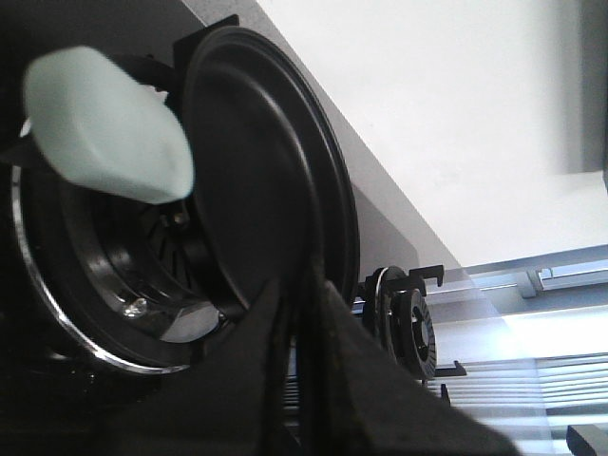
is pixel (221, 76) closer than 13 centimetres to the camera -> no
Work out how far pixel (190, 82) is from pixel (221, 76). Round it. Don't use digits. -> seven centimetres
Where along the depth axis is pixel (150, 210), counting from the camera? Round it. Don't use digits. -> twenty-two centimetres
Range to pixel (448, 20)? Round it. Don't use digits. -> forty-eight centimetres
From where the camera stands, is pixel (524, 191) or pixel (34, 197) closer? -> pixel (34, 197)
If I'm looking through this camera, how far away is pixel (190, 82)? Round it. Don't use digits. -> nineteen centimetres
